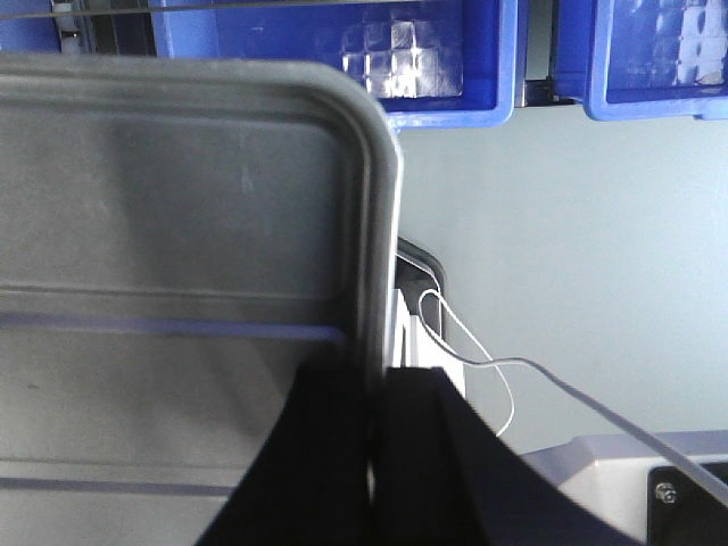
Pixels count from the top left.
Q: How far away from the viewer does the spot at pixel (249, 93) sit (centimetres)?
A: I'd estimate 10.8 centimetres.
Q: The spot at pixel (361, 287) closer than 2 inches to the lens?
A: No
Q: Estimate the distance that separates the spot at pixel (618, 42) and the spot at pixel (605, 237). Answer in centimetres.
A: Roughly 38.8 centimetres.
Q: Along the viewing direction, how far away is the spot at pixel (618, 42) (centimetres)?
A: It's roughly 73.0 centimetres from the lens.
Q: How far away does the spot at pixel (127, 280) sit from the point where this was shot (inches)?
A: Roughly 4.9 inches.
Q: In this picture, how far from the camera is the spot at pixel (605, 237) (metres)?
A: Roughly 1.017 metres from the viewpoint.
